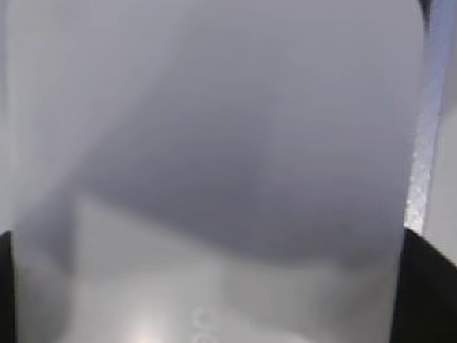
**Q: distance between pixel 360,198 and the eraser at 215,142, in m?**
0.024

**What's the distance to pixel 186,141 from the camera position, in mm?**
99

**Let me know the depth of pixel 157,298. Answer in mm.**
106

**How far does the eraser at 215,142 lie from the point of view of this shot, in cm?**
10.0

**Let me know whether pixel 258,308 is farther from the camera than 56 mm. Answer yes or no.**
Yes

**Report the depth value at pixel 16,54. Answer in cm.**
9.4

